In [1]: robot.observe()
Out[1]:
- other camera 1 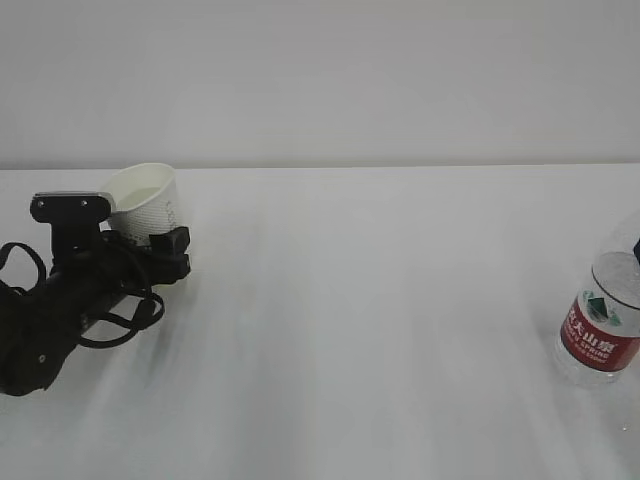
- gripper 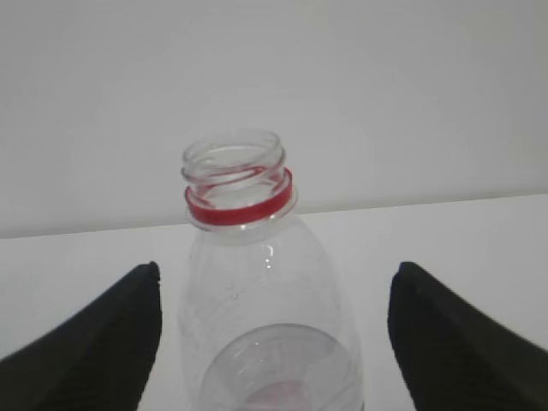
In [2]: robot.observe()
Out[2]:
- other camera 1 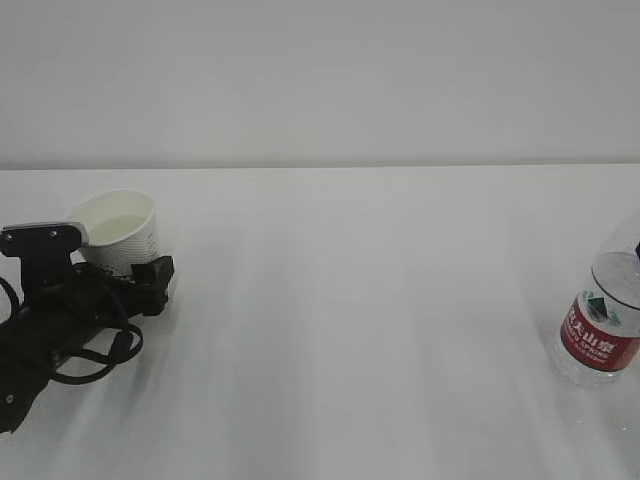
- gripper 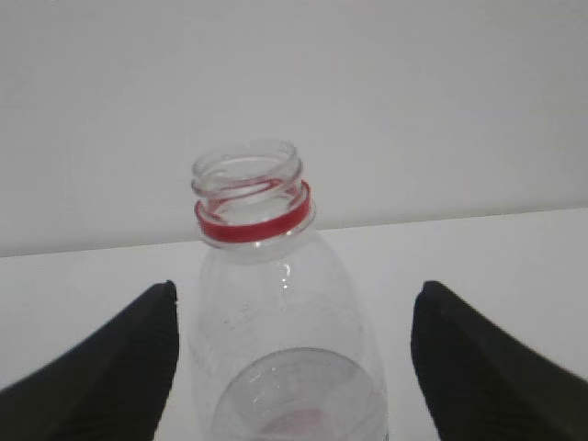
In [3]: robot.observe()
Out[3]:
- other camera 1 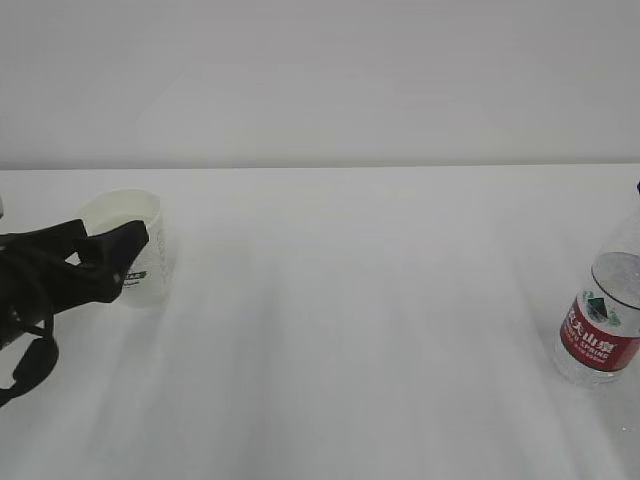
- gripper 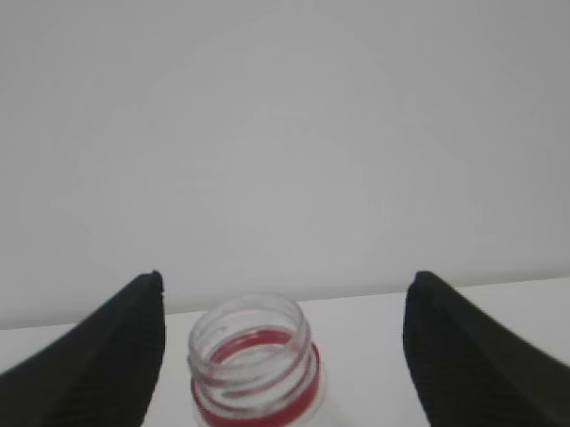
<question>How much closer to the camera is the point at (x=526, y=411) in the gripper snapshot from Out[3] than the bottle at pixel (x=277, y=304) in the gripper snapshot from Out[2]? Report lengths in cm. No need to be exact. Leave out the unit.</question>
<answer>33</answer>
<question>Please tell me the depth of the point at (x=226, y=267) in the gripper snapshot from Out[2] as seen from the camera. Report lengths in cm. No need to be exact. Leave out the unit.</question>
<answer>46</answer>
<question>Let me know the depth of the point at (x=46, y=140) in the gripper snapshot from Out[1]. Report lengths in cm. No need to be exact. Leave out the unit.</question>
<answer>48</answer>
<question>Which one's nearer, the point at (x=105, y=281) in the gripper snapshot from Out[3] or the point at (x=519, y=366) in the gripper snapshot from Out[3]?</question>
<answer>point at (x=519, y=366) in the gripper snapshot from Out[3]</answer>
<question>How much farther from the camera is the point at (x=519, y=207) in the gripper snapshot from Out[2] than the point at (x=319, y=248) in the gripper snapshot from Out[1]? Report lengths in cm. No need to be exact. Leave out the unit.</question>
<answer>7</answer>
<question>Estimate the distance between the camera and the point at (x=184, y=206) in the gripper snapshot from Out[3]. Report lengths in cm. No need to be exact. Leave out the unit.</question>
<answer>47</answer>
